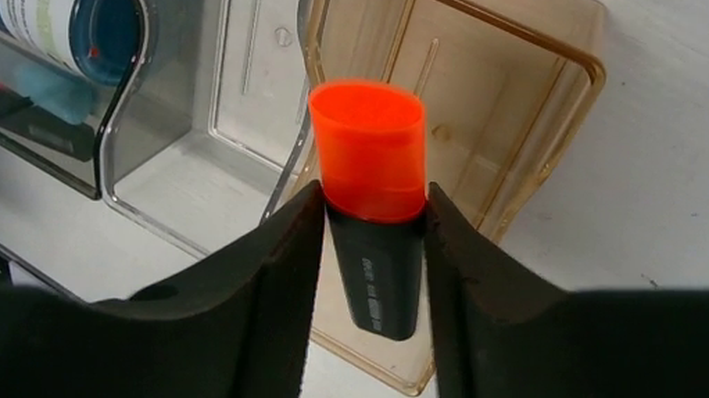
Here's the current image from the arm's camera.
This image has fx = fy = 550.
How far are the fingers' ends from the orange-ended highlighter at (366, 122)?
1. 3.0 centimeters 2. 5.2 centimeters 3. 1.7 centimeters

1

